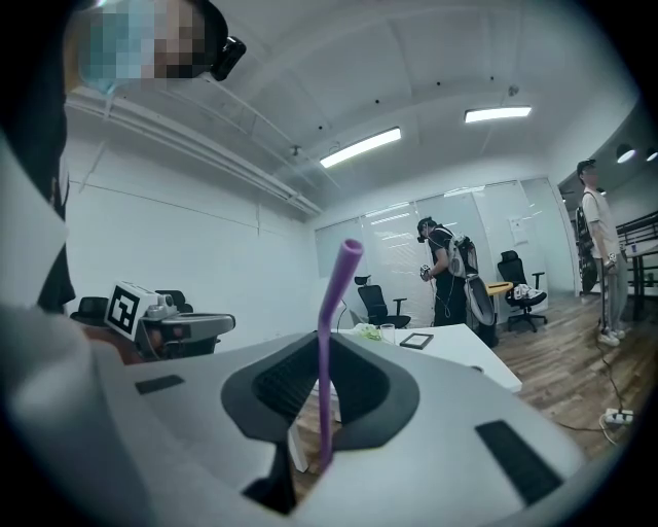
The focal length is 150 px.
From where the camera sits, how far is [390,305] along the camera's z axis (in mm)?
2579

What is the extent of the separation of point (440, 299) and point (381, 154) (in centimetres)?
302.5

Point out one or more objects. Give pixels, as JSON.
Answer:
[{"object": "straw", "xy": [326, 309]}]

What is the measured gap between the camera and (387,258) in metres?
2.696

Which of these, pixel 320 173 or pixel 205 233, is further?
pixel 320 173

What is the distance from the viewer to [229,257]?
198.2 centimetres

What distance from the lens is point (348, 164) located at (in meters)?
3.022

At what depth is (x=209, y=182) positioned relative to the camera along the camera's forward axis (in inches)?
71.81

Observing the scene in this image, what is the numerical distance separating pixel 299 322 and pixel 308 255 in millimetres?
1435

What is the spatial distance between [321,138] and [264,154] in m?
1.137

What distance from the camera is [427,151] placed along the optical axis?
2.382m

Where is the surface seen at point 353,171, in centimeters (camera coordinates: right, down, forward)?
(47.7, -182.4, 290.4)

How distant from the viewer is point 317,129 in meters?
2.219

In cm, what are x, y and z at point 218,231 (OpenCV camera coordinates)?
(-157.0, -41.5, 189.6)

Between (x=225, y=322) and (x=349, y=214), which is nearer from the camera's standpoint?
(x=225, y=322)

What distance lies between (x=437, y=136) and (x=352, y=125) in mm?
1732

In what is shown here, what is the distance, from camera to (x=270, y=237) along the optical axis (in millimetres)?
2665

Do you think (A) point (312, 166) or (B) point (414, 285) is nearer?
(B) point (414, 285)
